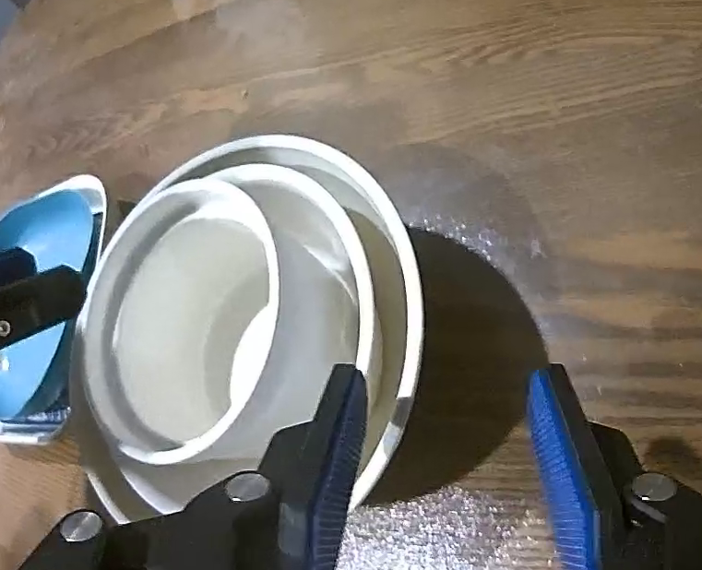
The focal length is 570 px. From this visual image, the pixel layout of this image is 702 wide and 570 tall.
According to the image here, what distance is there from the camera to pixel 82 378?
167 millimetres

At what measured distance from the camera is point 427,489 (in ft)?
0.57

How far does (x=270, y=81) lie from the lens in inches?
10.88

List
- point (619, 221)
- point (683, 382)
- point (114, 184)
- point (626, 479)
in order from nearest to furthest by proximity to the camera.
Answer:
1. point (626, 479)
2. point (683, 382)
3. point (619, 221)
4. point (114, 184)

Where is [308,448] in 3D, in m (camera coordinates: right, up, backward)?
(-0.007, -0.027, -0.091)

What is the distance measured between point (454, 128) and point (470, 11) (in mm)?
67

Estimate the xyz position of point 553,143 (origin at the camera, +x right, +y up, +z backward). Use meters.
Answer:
(0.073, 0.052, -0.194)

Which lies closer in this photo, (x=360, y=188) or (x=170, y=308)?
(x=360, y=188)

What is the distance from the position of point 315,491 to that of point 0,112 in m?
0.55

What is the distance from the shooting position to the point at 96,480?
16.4 cm

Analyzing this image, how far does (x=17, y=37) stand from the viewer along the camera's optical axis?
0.54 metres

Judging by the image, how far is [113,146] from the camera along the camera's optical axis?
325 millimetres

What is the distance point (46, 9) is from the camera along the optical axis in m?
0.52

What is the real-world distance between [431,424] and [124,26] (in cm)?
37.9

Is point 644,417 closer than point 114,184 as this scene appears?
Yes

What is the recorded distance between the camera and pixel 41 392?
0.23 m

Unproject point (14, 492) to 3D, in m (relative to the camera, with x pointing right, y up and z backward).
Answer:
(-0.196, -0.120, -0.270)

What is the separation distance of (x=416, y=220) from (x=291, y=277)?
0.269ft

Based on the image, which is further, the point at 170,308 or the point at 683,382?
the point at 170,308

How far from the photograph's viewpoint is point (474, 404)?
177mm

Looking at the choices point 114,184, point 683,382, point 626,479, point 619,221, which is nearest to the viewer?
point 626,479

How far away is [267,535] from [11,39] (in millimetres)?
695

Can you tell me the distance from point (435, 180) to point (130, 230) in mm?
113
